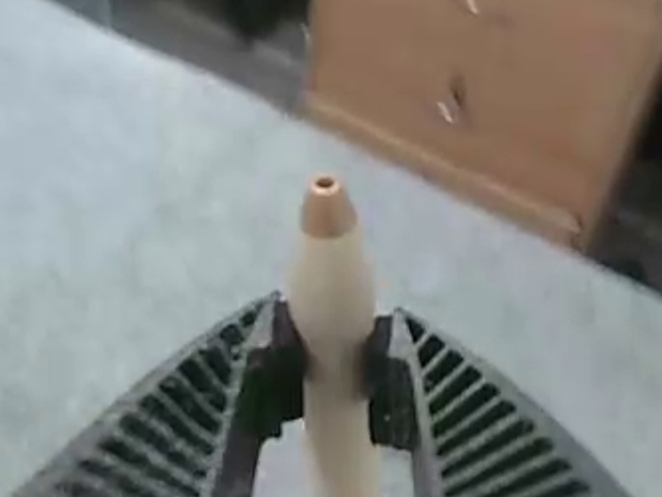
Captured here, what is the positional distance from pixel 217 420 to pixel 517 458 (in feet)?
0.112

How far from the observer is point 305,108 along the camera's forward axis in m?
1.614

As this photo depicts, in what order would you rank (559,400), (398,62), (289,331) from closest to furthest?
(289,331) < (559,400) < (398,62)

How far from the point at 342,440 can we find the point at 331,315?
0.028 meters

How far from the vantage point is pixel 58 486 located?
3.70 inches

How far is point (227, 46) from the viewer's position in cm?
185.1

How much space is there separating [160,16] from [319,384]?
1.883m

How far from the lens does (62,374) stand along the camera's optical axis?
0.490 m

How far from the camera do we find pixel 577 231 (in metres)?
1.442

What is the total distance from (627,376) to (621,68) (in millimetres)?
839

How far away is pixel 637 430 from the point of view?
49.0cm

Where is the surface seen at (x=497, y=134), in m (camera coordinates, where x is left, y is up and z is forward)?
(-0.267, 0.183, 1.423)

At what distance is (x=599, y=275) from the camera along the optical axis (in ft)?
1.858

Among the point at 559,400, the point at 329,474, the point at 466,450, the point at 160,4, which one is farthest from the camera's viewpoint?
the point at 160,4

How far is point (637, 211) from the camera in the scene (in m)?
1.631

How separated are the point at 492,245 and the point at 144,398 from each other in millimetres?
486

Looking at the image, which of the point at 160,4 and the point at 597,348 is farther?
the point at 160,4

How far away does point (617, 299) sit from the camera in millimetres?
553

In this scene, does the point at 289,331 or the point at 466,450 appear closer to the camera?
the point at 466,450

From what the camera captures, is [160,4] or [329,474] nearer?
[329,474]

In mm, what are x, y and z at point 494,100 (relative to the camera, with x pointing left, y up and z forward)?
(-254, 231, 1386)

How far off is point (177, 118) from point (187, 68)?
0.060 metres

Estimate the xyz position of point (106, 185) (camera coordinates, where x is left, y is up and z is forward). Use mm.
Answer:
(144, 41, 591)
